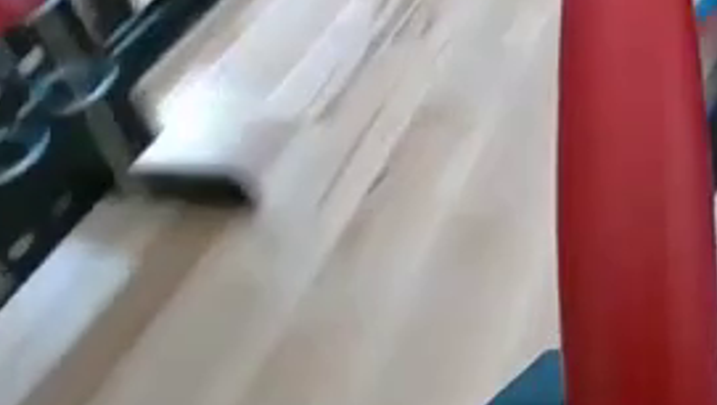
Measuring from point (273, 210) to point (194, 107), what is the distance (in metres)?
0.12

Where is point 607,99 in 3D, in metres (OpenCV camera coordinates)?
(0.021, -0.009, 0.072)

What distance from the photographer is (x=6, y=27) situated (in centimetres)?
33.5

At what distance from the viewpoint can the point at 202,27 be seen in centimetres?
59.3

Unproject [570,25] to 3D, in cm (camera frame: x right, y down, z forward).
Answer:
(2.0, -1.6, 7.8)

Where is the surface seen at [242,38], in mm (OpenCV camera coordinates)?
(-68, -101, 565)

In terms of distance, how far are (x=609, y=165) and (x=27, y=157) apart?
12.11 inches

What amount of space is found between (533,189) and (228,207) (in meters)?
0.14

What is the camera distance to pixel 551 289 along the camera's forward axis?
31.8cm

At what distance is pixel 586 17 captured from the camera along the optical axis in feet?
0.25

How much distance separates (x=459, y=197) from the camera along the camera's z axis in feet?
1.24

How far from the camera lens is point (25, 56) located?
0.34 meters

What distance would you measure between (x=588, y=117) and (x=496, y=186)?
0.31 metres

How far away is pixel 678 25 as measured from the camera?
0.07 m

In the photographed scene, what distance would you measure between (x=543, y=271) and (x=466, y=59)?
0.17 metres

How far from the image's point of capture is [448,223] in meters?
0.36

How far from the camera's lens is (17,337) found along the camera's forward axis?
1.292ft

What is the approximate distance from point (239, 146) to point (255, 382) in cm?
16.6
